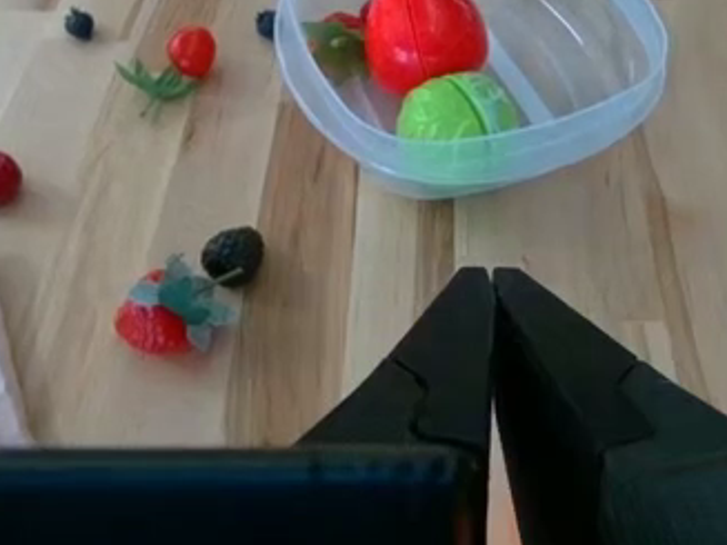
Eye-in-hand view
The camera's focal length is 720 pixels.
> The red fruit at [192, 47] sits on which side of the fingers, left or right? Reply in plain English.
In this image, the red fruit at [192, 47] sits on the gripper's left.
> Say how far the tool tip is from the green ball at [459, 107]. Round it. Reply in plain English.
The green ball at [459, 107] sits 8 inches from the gripper's fingertips.
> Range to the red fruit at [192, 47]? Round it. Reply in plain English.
The depth of the red fruit at [192, 47] is 14 inches.
